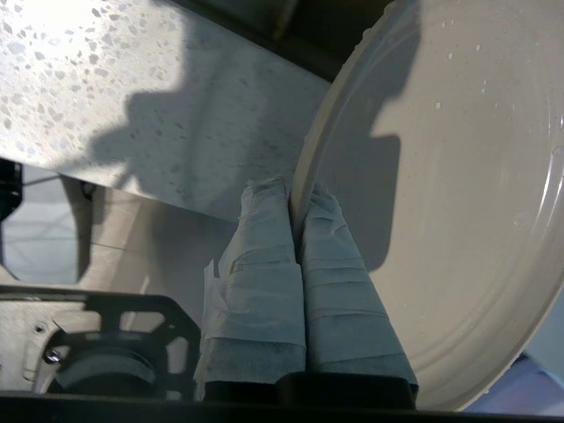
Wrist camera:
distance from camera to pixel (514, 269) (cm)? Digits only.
22

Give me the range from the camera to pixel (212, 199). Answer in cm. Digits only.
22

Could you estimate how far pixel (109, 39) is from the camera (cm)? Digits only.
17

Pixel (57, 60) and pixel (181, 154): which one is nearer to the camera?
pixel (57, 60)

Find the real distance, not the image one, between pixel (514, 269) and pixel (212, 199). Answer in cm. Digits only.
18

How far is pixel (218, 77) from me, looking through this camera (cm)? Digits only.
20

